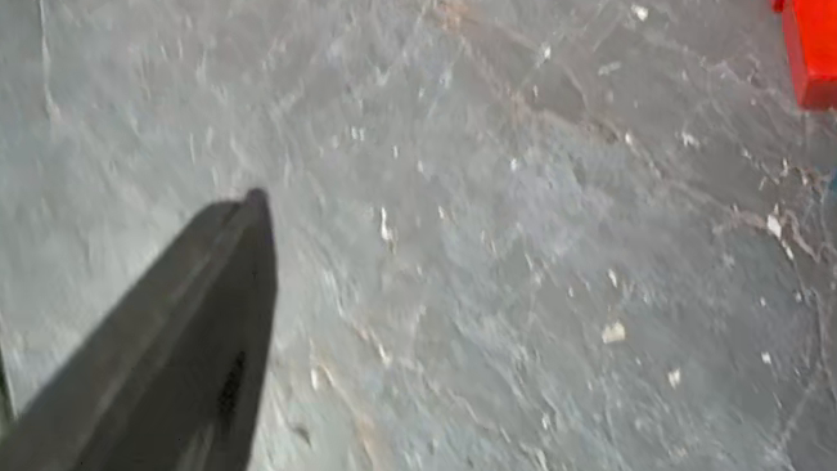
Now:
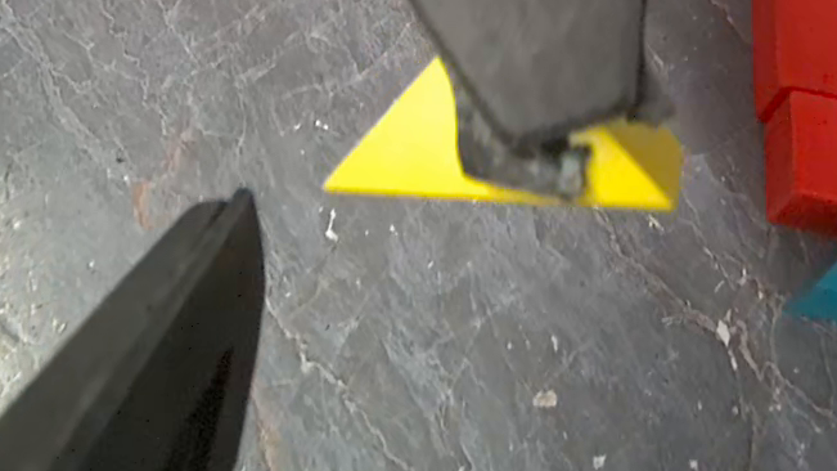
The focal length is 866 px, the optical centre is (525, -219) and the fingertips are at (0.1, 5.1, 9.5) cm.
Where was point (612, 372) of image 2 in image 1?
[673, 291]
